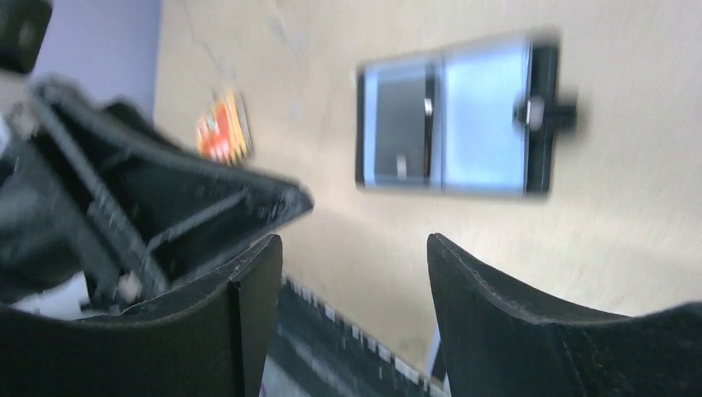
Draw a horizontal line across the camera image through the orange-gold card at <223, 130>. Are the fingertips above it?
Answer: no
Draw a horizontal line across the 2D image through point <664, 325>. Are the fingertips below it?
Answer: no
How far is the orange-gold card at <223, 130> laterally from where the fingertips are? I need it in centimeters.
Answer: left by 16.5
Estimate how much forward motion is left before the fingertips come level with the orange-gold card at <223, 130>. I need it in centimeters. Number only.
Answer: 26.8
